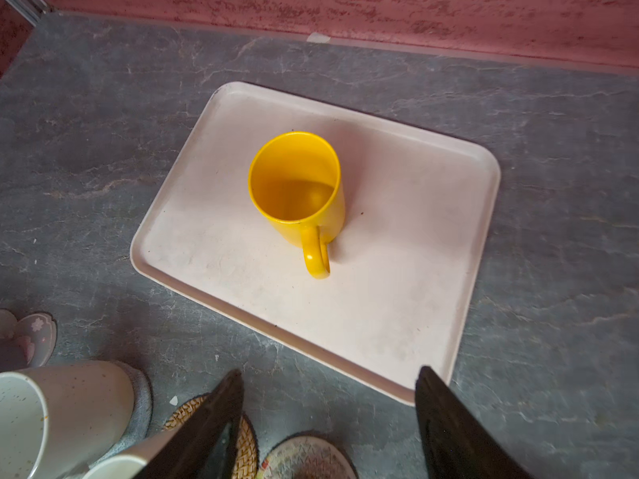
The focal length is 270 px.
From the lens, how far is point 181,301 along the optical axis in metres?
0.321

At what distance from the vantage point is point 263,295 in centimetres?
30.6

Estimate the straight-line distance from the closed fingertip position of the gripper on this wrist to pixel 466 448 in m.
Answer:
0.047

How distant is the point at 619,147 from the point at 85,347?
64.9cm

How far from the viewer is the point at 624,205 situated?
0.906 ft

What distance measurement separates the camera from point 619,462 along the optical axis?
228 mm

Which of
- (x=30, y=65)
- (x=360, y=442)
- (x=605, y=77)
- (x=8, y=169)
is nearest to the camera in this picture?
(x=360, y=442)

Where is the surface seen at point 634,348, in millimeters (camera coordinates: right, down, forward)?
(293, 94, 245)

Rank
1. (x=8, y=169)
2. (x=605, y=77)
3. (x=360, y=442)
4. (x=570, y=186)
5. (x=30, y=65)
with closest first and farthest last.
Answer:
1. (x=360, y=442)
2. (x=570, y=186)
3. (x=605, y=77)
4. (x=8, y=169)
5. (x=30, y=65)

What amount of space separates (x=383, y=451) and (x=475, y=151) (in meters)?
0.310

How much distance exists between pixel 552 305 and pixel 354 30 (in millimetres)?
419

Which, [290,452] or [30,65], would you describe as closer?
[290,452]

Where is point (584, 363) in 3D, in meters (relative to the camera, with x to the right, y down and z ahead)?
(0.248, 0.108, 0.248)

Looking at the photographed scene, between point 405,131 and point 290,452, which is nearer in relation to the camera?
point 290,452

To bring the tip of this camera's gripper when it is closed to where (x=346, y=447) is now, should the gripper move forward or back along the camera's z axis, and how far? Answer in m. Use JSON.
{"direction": "forward", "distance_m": 0.165}

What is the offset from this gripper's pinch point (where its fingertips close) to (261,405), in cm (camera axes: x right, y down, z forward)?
(-6.0, 11.0, 18.5)

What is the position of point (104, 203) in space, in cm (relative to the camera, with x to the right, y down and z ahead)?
(-29.3, -4.7, 37.3)

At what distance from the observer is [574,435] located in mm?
237

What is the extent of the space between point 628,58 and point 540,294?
0.317 m

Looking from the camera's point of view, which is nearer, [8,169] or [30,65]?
[8,169]

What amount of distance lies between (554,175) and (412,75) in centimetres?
20.6

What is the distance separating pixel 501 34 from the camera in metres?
0.339

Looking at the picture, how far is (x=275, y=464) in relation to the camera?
0.260 m

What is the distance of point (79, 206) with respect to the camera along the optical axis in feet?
1.238

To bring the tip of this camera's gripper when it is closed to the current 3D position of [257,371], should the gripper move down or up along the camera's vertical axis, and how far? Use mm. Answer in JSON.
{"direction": "down", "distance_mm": 82}

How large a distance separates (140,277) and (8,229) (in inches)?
8.89

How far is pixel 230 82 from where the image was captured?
0.376 m
